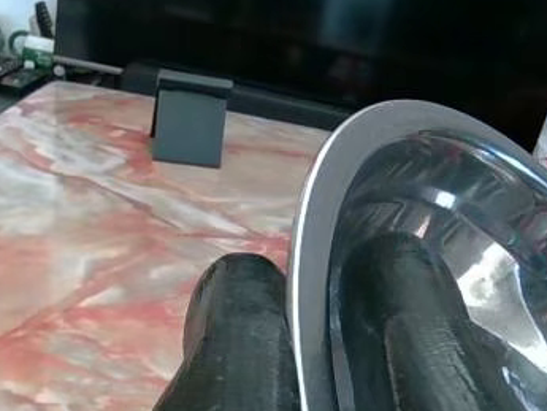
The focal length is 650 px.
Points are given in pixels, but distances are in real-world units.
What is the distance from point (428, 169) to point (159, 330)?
0.747 ft

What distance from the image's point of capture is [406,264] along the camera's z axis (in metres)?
0.091

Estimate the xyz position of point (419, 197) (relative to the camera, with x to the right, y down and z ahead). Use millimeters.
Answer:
(36, -2, 156)

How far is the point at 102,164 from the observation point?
22.16 inches

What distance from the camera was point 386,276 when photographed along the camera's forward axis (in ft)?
0.293

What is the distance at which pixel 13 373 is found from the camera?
28.6 centimetres

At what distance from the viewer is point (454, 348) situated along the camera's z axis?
0.068 meters

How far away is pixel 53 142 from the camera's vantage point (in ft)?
1.941

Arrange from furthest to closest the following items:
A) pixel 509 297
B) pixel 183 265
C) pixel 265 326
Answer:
pixel 183 265 → pixel 509 297 → pixel 265 326

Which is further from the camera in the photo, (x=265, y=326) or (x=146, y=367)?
(x=146, y=367)

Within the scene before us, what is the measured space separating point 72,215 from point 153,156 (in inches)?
6.06

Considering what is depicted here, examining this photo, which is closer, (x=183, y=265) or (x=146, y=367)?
(x=146, y=367)

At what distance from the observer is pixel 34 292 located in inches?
13.86

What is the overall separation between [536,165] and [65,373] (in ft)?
0.742

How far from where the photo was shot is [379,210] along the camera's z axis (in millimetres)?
143

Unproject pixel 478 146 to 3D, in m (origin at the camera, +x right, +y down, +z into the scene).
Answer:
(0.048, -0.014, 0.153)

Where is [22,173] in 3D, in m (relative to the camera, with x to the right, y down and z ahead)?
(-0.198, -0.025, 0.506)

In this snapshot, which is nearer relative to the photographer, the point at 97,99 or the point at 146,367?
the point at 146,367

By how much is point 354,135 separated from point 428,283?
0.121 ft

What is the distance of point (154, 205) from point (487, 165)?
0.372 m

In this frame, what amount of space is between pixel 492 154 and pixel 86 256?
0.996 ft

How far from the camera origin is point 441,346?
0.068 metres

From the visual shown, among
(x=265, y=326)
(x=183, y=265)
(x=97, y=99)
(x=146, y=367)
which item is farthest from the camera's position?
(x=97, y=99)
